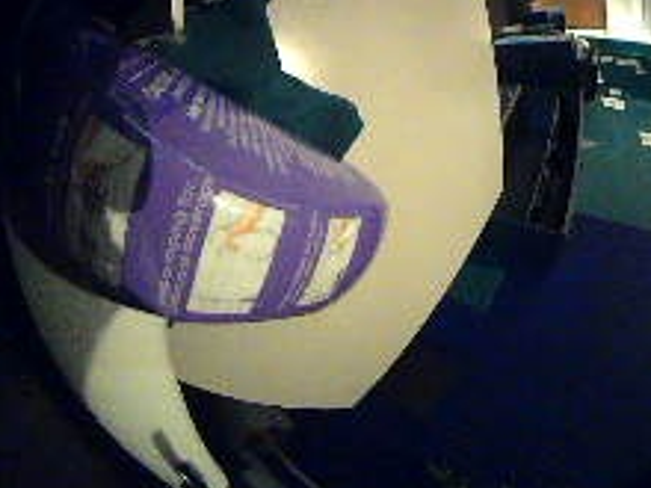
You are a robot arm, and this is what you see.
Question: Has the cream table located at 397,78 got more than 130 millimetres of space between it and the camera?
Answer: yep

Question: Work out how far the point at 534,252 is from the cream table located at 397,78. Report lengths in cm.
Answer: 135.0 centimetres

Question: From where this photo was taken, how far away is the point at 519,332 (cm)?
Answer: 112.4 centimetres

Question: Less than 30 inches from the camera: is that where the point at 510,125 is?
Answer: nope

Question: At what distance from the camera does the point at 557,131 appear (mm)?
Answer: 951 millimetres

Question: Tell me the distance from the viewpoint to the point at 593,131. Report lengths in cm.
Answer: 85.4 centimetres

